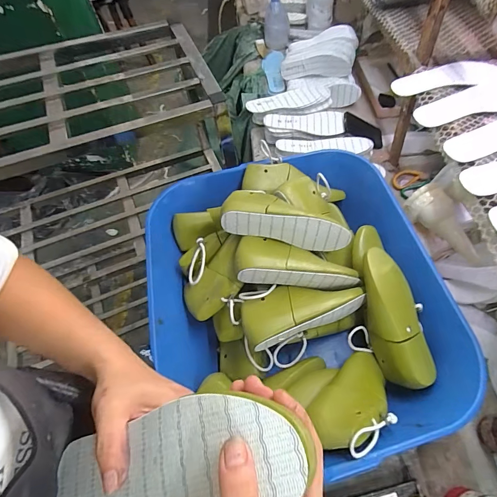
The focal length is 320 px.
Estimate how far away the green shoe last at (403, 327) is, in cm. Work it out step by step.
Opposite edges: (375, 246), (411, 389)
Real span ≈ 27.1 cm
Apparent span = √((411 - 375)² + (389 - 246)²) = 147 px
Depth = focal length · real span / apparent span = 320 · 27.1 / 147 = 59.0 cm
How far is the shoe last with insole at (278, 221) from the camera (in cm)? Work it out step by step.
Opposite edges: (221, 206), (352, 235)
Real span ≈ 26.1 cm
Apparent span = √((352 - 221)² + (235 - 206)²) = 134 px
Depth = focal length · real span / apparent span = 320 · 26.1 / 134 = 62.3 cm
